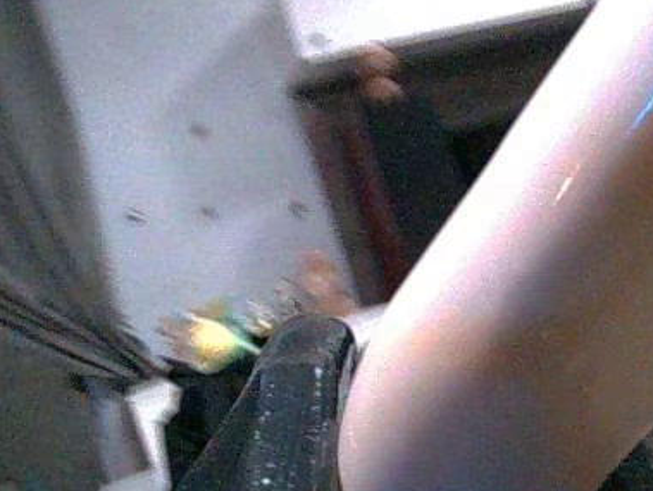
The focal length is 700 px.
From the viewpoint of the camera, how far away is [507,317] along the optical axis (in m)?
0.057

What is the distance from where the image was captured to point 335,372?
0.240 ft

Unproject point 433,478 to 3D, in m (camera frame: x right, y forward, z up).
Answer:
(0.009, 0.058, -0.020)

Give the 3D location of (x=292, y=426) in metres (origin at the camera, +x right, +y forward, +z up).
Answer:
(-0.003, 0.064, -0.017)

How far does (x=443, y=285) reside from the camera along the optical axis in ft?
0.203

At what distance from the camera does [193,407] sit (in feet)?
3.122

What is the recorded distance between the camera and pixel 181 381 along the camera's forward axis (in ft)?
3.169

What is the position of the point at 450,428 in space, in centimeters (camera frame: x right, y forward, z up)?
(1.0, 5.8, -1.5)

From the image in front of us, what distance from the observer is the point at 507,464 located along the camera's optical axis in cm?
5.9

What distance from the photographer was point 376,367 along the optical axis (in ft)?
0.209

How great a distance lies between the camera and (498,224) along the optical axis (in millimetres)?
59

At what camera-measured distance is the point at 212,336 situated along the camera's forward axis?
3.142 ft
